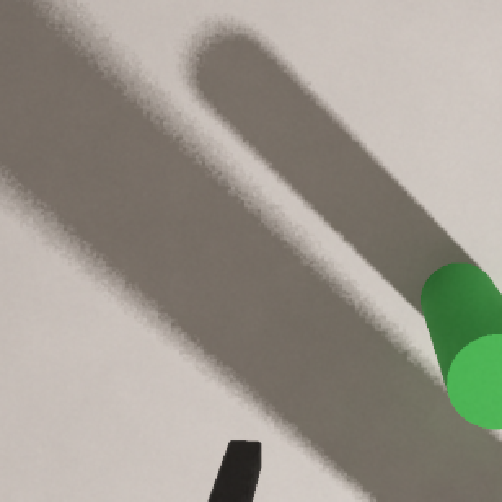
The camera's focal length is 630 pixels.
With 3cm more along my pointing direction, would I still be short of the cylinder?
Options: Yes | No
Yes
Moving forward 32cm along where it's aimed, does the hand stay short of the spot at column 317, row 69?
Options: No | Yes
No
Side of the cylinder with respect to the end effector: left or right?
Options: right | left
right
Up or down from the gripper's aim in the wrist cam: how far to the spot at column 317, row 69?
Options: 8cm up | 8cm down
8cm up
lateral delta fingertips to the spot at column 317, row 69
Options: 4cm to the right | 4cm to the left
4cm to the left
